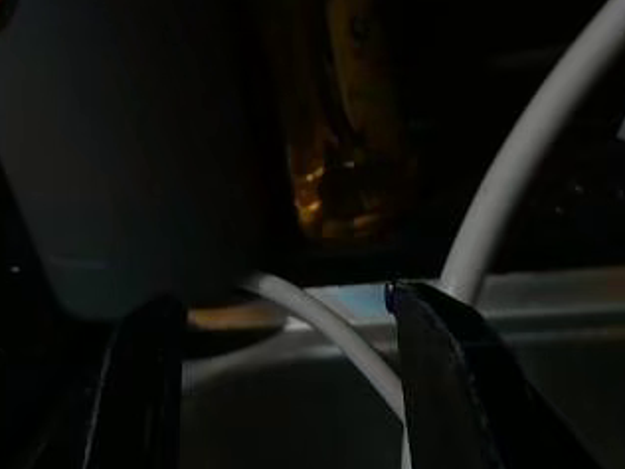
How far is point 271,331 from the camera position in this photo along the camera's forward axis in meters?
0.358

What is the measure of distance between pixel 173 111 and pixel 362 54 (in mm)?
90

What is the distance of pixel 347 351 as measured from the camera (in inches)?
13.35

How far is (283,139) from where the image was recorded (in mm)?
366

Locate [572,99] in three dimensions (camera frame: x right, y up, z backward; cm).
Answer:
(7.2, 3.8, -23.0)

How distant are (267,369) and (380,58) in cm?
14.7

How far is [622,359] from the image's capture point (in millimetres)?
329

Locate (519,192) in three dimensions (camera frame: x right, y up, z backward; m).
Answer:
(0.057, 0.012, -0.227)

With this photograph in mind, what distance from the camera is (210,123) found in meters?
0.330

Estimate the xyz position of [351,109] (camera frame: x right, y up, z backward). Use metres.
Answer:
(0.017, 0.056, -0.356)

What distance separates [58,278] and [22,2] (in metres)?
0.129

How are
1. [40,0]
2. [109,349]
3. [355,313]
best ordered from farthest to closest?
[355,313]
[40,0]
[109,349]

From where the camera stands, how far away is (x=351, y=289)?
35.9 centimetres

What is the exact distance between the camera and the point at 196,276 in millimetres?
347

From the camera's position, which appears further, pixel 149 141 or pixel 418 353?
pixel 149 141

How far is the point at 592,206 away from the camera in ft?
1.189

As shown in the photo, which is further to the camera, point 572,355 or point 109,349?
point 572,355

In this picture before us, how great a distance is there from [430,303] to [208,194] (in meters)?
0.247

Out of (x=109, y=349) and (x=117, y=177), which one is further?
(x=117, y=177)

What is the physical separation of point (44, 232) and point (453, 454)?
0.301 metres

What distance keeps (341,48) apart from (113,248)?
13.1 centimetres

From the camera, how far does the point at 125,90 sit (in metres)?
0.309

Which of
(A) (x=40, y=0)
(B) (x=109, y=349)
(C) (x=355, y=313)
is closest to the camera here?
(B) (x=109, y=349)
